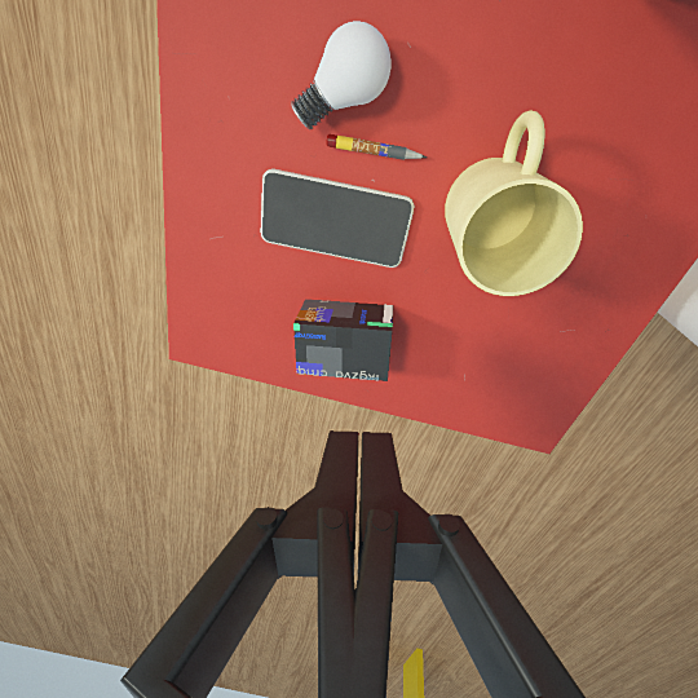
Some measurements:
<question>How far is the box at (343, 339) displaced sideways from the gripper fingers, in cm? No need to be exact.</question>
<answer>Left by 2 cm</answer>
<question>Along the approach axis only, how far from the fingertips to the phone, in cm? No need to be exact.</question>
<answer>~30 cm</answer>
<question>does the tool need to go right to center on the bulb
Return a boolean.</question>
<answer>False</answer>
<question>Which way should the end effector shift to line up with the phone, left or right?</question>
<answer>Left</answer>
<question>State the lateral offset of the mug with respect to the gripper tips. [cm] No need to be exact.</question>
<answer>Right by 14 cm</answer>
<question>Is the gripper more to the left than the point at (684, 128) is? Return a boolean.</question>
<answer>True</answer>
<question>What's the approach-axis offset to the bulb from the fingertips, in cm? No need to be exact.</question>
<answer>~26 cm</answer>
